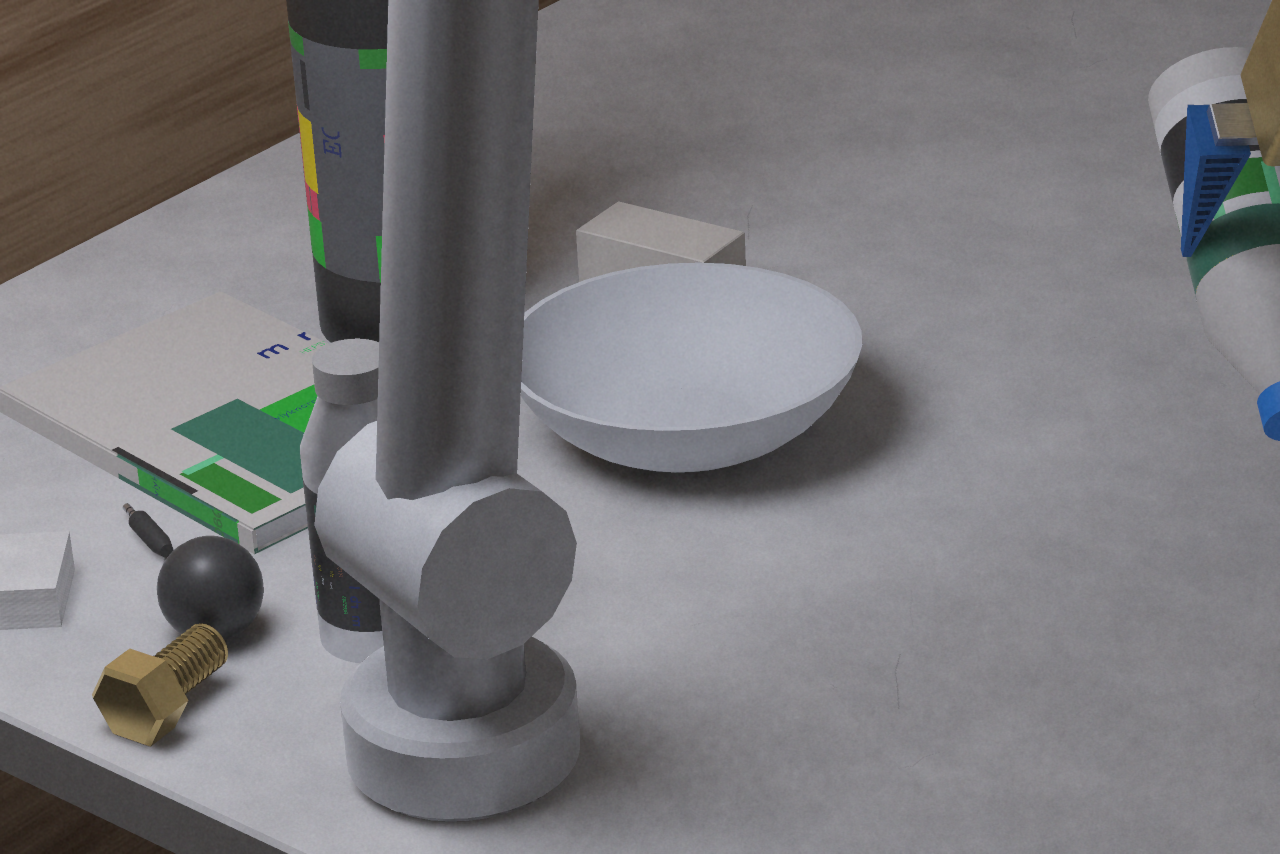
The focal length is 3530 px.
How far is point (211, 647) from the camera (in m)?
1.381
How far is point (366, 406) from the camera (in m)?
1.360
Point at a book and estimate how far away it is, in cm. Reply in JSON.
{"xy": [189, 414], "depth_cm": 156.7}
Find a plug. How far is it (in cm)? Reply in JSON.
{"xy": [149, 531], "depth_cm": 148.6}
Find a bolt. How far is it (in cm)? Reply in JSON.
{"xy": [157, 684], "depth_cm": 135.0}
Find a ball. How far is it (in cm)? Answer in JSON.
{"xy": [210, 586], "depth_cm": 139.7}
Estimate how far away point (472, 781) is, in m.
1.294
